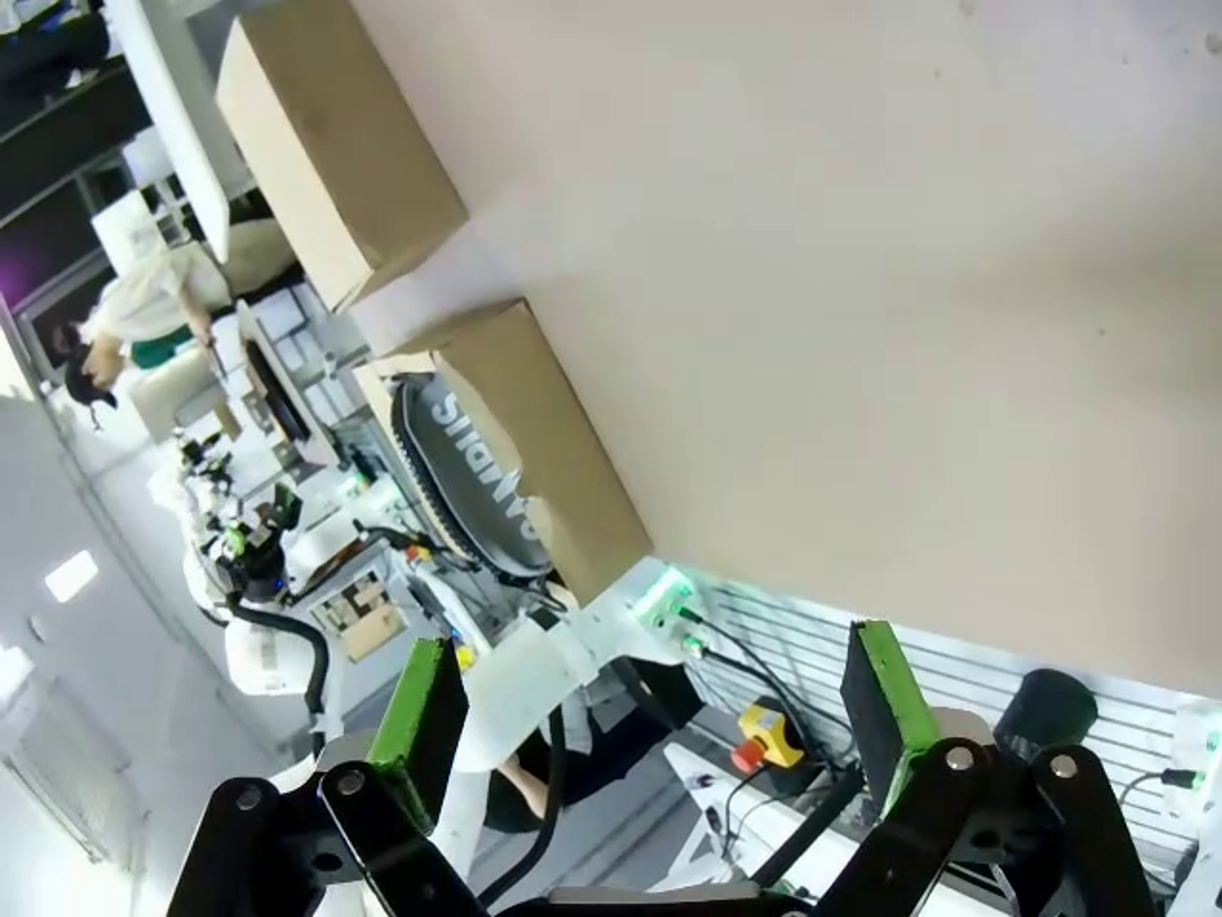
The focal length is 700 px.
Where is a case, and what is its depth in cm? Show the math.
Location: (476, 488)
Endpoints: (403, 374), (528, 586)
Span in pixels = sqrt((528 - 403)^2 + (586 - 374)^2) = 246 px
True span: about 21.4 cm
Distance from the camera = focal length * true span / span in pixels = 700 * 21.4 / 246 = 60.9 cm
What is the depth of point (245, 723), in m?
4.959
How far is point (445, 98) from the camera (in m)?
0.413
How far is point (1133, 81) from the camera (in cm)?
13.6
